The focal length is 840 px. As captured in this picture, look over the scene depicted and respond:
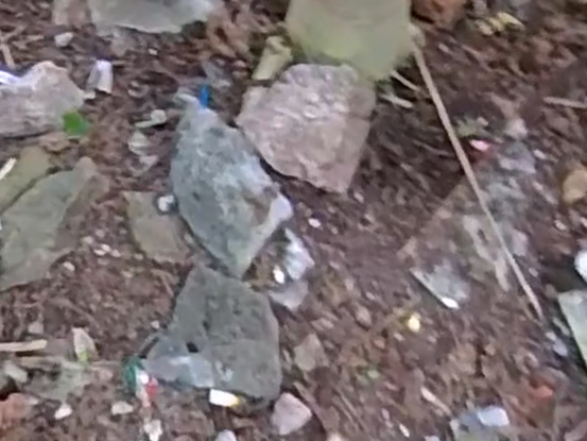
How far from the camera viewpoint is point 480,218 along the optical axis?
65.3cm

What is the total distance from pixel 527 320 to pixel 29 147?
0.39m

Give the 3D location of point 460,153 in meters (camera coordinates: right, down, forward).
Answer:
(0.129, -0.053, 0.668)

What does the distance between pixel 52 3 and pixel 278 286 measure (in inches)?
11.87

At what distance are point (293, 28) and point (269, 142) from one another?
0.11 meters

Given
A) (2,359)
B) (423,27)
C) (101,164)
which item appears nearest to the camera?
(2,359)

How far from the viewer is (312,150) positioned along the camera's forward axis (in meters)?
0.59

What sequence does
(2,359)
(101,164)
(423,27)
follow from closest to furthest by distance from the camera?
(2,359)
(101,164)
(423,27)

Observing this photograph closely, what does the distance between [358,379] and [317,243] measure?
97 mm

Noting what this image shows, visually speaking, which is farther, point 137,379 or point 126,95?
point 126,95

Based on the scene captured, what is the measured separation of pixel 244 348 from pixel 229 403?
0.121 feet

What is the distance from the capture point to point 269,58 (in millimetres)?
651

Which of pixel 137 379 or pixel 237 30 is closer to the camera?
pixel 137 379

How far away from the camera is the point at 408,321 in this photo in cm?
62.4

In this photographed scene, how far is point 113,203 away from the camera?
23.66 inches

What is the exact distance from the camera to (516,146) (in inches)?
26.89

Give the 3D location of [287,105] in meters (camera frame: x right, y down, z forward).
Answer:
(-0.005, -0.082, 0.594)

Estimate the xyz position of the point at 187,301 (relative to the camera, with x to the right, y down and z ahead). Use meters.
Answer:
(-0.073, 0.055, 0.577)

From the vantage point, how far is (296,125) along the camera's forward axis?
589 mm

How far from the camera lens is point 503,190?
66.2 centimetres

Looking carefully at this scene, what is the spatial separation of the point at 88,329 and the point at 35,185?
11.1 cm

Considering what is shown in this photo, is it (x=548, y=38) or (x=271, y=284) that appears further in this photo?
(x=548, y=38)

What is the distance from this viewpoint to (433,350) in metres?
0.63
